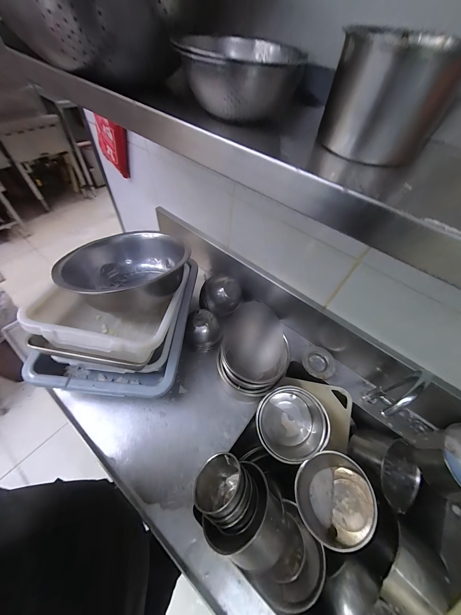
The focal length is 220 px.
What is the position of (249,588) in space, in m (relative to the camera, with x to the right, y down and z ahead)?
(0.039, 0.582, 0.461)

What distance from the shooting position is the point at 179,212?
3.719 ft

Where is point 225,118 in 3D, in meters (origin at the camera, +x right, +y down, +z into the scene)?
(-0.008, -0.291, 0.342)

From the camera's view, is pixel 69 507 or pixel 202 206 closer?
pixel 69 507

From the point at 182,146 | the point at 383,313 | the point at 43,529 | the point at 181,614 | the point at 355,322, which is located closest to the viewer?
the point at 182,146

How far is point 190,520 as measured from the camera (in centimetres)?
52.0

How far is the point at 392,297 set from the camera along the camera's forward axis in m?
0.574

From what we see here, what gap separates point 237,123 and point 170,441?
73.7 cm

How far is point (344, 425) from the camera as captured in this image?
70.3 centimetres

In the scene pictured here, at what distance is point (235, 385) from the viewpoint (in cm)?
59.5

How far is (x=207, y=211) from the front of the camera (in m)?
1.082

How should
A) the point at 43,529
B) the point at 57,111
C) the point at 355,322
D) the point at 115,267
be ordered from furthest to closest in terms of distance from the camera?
1. the point at 57,111
2. the point at 115,267
3. the point at 355,322
4. the point at 43,529

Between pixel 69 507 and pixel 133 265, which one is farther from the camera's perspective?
pixel 133 265

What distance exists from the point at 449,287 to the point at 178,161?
33.93 inches

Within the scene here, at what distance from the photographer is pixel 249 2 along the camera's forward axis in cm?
38.9

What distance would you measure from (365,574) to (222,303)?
29.30 inches

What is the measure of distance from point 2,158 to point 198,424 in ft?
7.825

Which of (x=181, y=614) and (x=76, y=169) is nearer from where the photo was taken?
(x=181, y=614)

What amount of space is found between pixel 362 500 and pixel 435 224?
0.689 metres

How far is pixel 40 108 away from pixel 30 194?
0.687 m

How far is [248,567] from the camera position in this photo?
1.565 feet

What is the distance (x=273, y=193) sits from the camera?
0.832 feet

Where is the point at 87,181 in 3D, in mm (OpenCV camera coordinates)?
(-1404, -1229, 2174)
